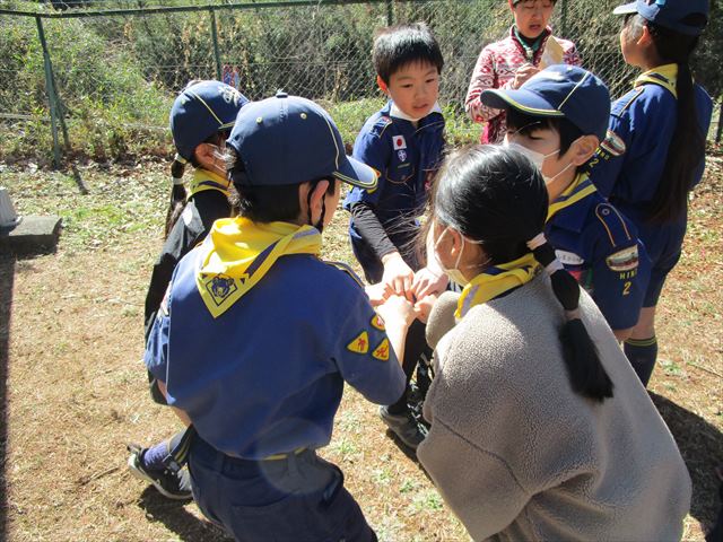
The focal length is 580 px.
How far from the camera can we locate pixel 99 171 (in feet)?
22.9

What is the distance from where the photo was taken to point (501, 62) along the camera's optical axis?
10.0ft

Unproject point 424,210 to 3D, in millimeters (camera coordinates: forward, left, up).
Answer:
(2682, -292, 281)

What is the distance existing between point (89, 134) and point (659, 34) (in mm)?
6798

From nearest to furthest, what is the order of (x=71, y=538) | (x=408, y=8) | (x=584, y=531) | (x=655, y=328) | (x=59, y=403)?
(x=584, y=531) → (x=71, y=538) → (x=59, y=403) → (x=655, y=328) → (x=408, y=8)

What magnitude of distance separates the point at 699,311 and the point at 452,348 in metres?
3.52

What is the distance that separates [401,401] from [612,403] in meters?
1.63

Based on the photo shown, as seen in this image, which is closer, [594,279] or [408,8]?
[594,279]

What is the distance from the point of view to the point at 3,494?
8.70 ft

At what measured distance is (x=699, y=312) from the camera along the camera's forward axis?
3998mm

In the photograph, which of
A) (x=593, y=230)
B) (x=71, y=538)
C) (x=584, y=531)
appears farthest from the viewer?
(x=71, y=538)

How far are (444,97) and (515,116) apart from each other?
260 inches

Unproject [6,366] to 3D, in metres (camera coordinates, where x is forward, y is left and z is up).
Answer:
(3.57, 2.20, -0.59)

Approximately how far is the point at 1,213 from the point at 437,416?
5224mm

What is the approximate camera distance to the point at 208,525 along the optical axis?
8.10 feet

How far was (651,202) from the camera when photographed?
237cm

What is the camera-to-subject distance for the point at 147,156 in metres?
7.36

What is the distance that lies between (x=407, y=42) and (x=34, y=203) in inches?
203

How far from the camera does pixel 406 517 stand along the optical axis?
2.51 meters

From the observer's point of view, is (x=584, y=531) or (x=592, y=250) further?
(x=592, y=250)

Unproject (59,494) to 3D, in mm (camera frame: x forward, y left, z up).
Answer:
(2658, 1394, -1029)

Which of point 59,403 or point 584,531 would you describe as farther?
point 59,403

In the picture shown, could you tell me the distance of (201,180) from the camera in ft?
6.58
